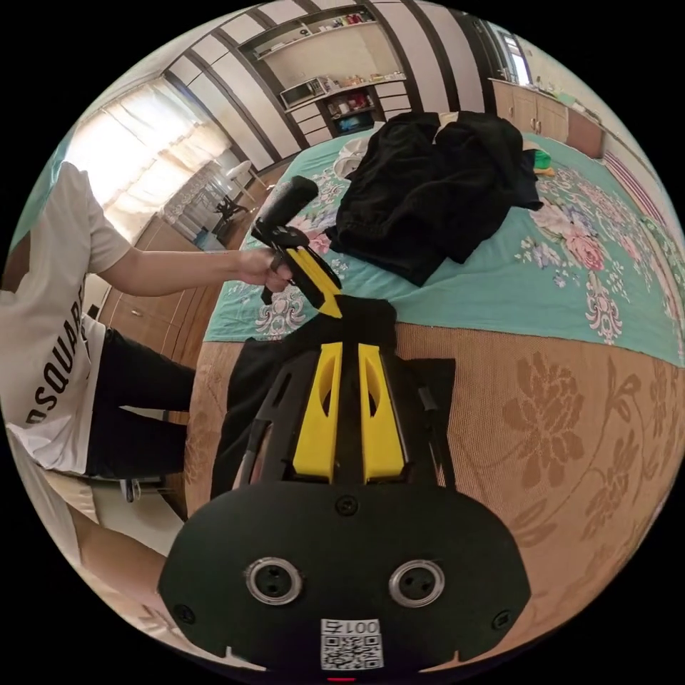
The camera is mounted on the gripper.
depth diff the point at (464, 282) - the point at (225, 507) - 22.7 cm.
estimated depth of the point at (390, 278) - 31.6 cm.
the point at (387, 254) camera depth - 29.5 cm.
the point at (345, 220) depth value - 32.3 cm.
